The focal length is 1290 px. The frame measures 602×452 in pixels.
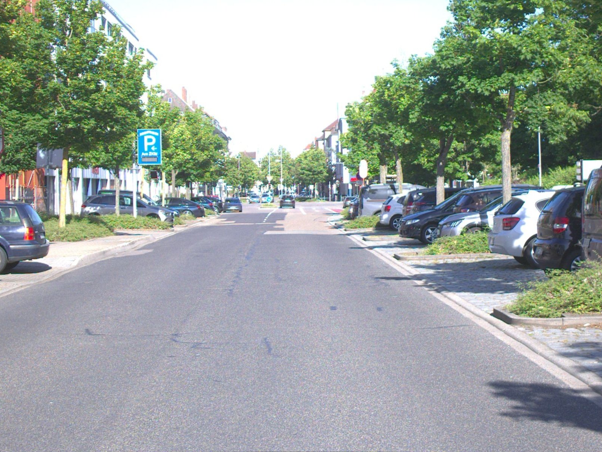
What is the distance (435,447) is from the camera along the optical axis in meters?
7.53

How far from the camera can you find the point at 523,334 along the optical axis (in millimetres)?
13638

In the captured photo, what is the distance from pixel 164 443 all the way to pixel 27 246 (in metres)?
18.8

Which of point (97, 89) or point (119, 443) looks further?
point (97, 89)

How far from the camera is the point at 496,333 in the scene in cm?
1369

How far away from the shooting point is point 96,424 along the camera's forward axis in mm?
8374

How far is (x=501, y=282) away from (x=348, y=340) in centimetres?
796

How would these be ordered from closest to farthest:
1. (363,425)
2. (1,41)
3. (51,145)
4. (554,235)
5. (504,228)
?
(363,425), (554,235), (504,228), (1,41), (51,145)

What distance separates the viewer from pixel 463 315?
15611mm

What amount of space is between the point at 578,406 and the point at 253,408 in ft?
7.58

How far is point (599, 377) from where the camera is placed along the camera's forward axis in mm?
10349

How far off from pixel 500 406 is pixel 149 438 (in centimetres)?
258

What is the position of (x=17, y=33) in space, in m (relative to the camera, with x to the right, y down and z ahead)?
(-6.37, -4.30, 29.02)

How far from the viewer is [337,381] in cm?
1015

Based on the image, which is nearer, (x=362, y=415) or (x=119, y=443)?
(x=119, y=443)

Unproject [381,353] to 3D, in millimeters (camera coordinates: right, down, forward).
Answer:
(744, 1178, 11999)

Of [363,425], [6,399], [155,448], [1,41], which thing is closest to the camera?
[155,448]

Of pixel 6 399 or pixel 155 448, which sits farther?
pixel 6 399

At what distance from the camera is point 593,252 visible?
1821 centimetres

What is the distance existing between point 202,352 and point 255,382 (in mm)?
2145

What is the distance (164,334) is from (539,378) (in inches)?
188

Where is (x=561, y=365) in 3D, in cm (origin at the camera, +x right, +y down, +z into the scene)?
(228, 121, 1128)

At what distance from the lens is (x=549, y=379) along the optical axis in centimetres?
1037
